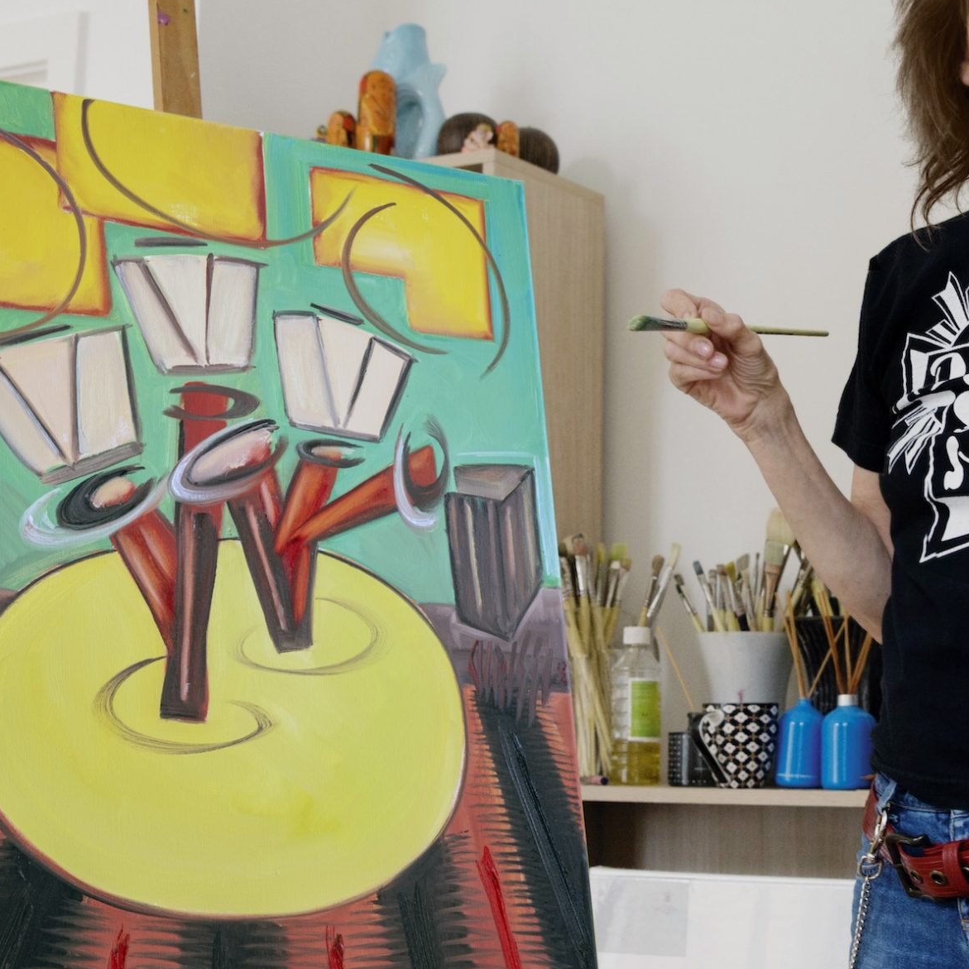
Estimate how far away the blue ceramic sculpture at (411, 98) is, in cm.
253.1
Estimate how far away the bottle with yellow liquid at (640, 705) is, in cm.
228.1
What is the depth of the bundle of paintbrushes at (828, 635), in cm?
220.9
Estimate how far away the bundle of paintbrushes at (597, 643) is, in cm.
234.2
